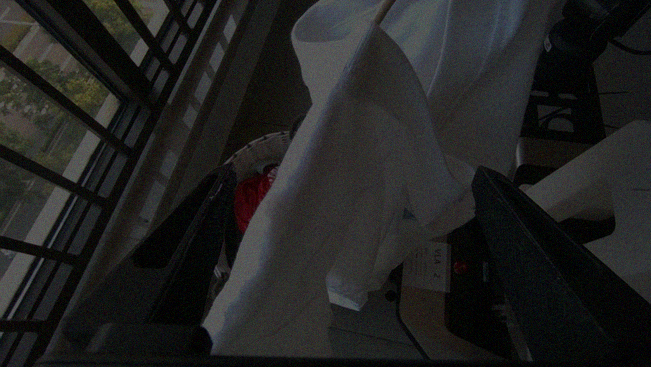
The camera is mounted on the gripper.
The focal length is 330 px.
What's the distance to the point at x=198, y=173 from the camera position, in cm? Roughly 94.3 cm.
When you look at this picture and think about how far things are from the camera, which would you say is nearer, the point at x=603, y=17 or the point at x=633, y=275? The point at x=633, y=275.
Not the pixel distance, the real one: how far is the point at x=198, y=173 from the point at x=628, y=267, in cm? Roughly 91.5 cm.
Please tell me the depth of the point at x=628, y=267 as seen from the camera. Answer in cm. Roughly 29.1 cm.
